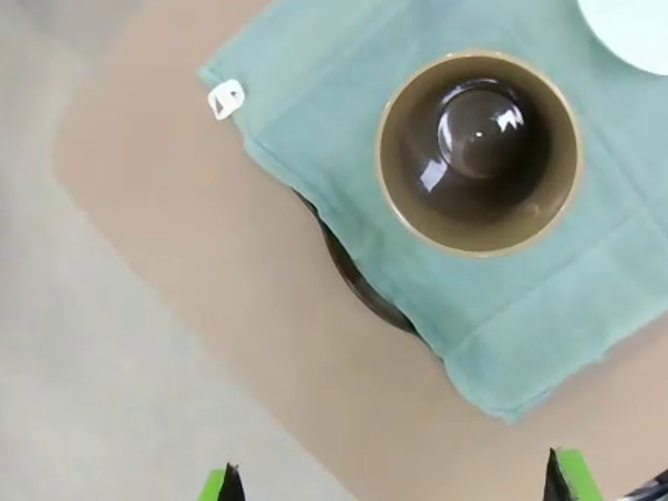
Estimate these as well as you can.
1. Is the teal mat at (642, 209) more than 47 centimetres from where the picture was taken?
nope
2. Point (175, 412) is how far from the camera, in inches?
Somewhere near 64.1 inches.
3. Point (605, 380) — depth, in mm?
Close to 401 millimetres.
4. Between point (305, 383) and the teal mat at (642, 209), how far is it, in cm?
About 30.4 centimetres apart.
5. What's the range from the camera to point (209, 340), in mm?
It's roughly 478 millimetres from the lens.
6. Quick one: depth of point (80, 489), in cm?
About 187.8 centimetres.
